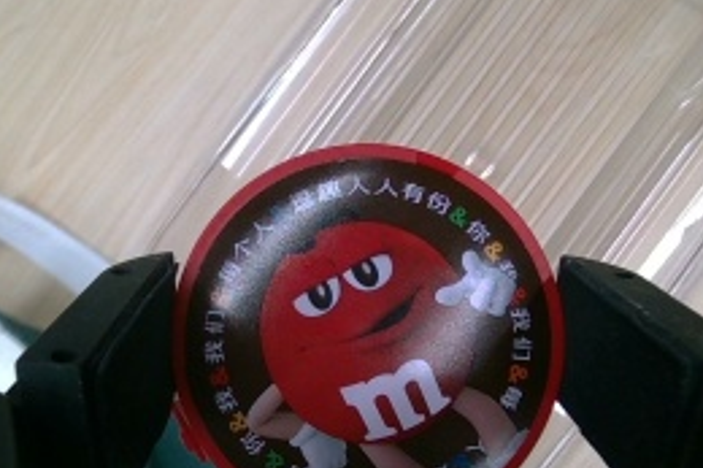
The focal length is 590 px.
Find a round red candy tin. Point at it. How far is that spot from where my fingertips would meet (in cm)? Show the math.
Where the fingertips would meet: pixel (379, 305), depth: about 11.2 cm
Round red candy tin: pixel (369, 309), depth: about 8.6 cm
Ahead = object depth - fingertip depth = 8.6 - 11.2 = -2.6 cm
Right of the fingertips: about -0.4 cm
Down from the fingertips: about 0.0 cm
Straight-line distance = sqrt(ahead^2 + right^2 + down^2) = sqrt((-2.6)^2 + (-0.4)^2 + 0.0^2) = 2.6 cm
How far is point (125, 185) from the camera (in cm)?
29.7
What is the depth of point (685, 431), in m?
0.072
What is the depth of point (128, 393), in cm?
7.8
